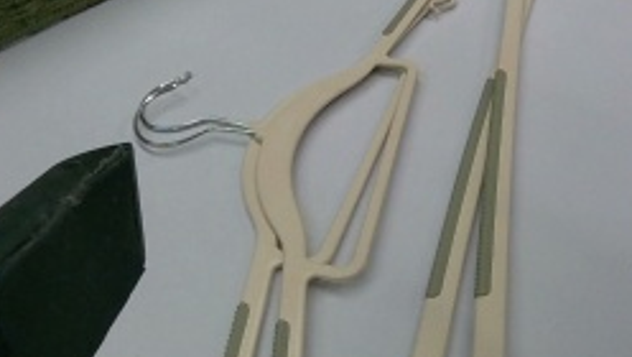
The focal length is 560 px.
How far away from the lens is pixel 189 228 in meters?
0.271

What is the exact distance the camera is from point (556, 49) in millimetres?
333

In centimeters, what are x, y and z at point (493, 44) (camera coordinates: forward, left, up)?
(34.4, -11.4, 8.6)

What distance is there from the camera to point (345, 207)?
0.873ft

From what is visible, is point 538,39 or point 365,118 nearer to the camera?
point 365,118

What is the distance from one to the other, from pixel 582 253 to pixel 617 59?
0.489ft

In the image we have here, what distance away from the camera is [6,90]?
365mm

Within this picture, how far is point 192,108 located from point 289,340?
6.41 inches

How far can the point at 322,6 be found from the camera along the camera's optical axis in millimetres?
396

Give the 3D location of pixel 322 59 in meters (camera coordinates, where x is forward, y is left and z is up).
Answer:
(0.351, -0.004, 0.076)

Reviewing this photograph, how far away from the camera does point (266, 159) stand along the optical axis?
293 millimetres

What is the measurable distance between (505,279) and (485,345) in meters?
0.033

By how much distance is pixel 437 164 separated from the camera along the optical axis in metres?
0.281

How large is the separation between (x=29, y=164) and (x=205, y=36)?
14.1cm

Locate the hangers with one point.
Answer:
[337,116]

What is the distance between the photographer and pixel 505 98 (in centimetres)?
30.5

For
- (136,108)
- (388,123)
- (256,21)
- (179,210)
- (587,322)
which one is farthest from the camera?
(256,21)

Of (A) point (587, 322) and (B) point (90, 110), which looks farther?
(B) point (90, 110)
